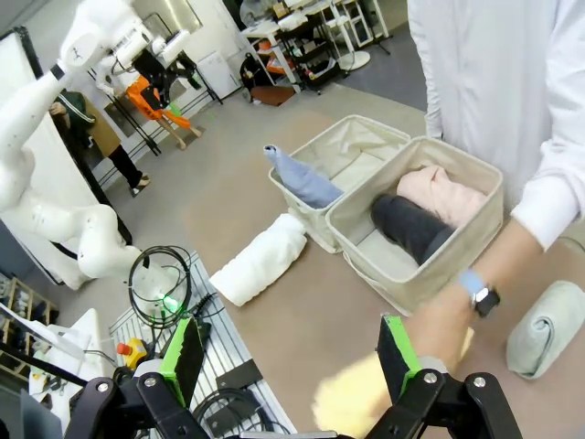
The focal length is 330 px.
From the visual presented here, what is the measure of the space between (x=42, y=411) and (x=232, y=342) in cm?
78.3

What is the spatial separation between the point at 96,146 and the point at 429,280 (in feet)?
12.308

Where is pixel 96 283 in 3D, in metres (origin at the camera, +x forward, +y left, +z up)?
(2.834, 1.931, -0.559)

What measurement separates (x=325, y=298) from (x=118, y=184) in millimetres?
4229

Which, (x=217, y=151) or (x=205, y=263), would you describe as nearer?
(x=205, y=263)

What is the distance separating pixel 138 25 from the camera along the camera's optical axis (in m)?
0.519

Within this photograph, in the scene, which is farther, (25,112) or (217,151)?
(217,151)

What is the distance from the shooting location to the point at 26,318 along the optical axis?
2.406 meters

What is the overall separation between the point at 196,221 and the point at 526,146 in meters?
0.916

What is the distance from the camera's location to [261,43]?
3110mm

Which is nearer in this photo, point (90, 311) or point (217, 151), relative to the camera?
point (90, 311)

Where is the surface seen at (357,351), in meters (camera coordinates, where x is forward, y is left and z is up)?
(0.564, -0.117, -0.227)

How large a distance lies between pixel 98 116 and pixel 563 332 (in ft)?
12.975

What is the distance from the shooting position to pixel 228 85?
13.098 feet

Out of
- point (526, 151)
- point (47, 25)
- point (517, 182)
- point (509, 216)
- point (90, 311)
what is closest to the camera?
point (526, 151)

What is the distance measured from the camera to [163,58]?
56.0cm

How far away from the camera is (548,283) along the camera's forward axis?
1.523ft

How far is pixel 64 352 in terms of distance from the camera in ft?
2.713

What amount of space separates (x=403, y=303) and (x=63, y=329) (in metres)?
1.298

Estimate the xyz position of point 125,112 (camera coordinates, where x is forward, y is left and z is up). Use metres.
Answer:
(3.683, 2.127, 1.438)

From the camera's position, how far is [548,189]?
312 millimetres

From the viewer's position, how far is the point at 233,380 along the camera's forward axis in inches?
30.51

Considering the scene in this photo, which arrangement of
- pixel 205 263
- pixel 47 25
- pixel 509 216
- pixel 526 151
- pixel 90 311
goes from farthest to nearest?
pixel 47 25 → pixel 90 311 → pixel 205 263 → pixel 509 216 → pixel 526 151
